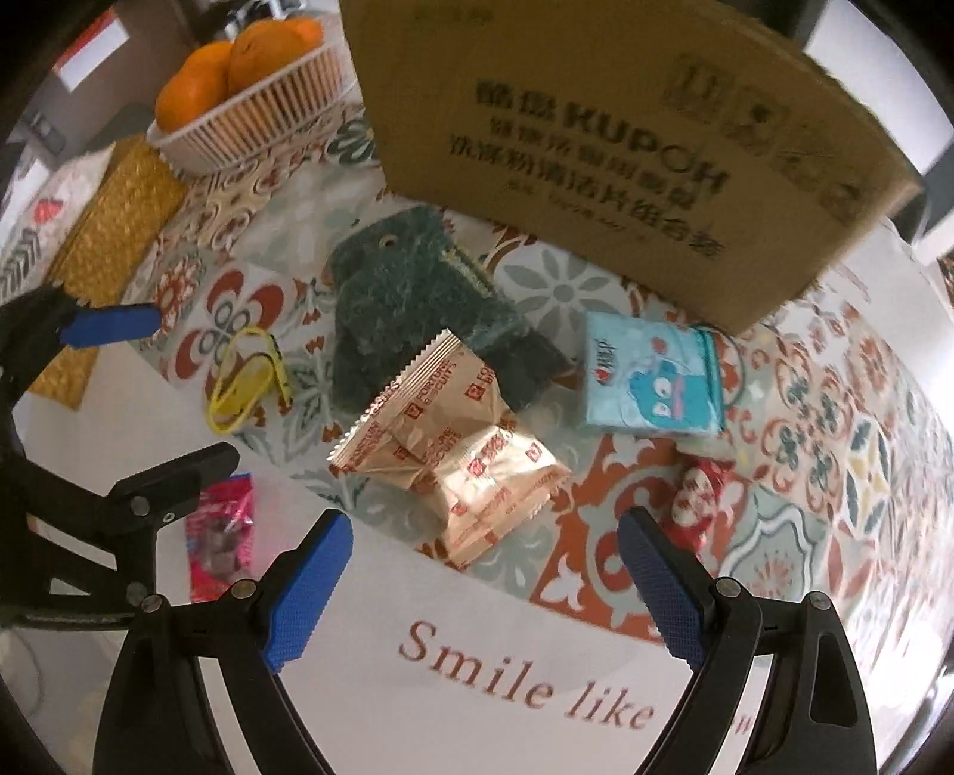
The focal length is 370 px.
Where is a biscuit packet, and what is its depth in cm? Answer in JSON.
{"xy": [442, 434], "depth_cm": 13.2}
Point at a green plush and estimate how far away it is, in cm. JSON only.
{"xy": [405, 284], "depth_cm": 16.2}
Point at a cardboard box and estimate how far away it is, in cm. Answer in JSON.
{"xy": [671, 140], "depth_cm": 9.2}
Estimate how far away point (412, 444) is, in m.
0.132
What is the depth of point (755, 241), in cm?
10.8
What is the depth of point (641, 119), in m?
0.090
